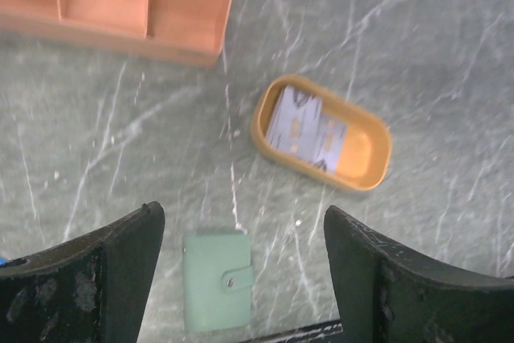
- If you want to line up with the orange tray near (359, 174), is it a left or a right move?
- Right
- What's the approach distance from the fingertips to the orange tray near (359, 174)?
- 198 millimeters
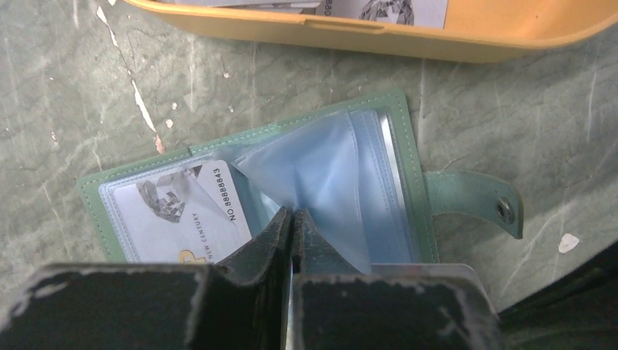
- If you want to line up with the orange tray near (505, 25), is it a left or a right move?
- Right
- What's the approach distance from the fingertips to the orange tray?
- 52 millimeters
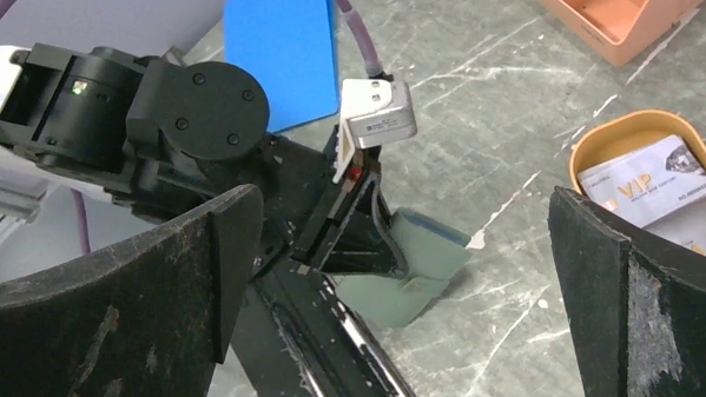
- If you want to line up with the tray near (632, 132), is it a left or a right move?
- Right
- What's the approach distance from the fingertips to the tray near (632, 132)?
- 198 millimeters
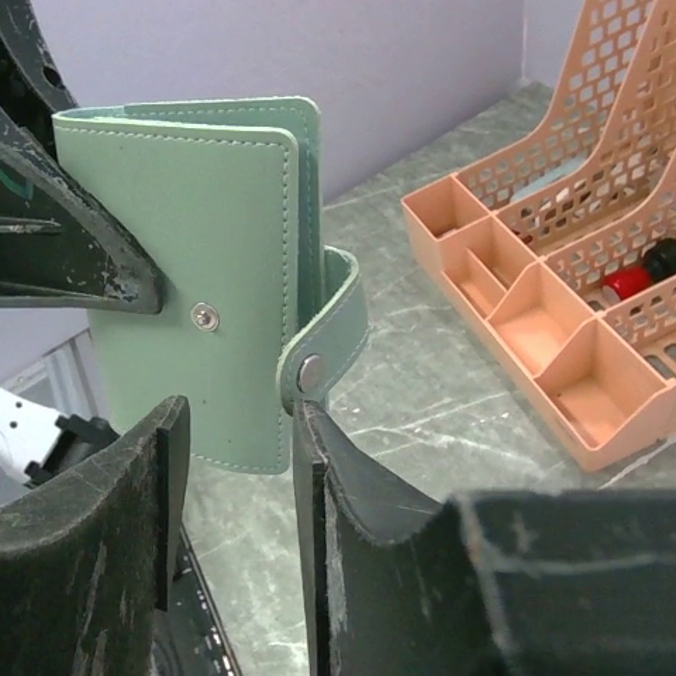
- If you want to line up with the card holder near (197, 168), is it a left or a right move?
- Left
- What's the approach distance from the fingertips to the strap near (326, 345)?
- 20 millimeters
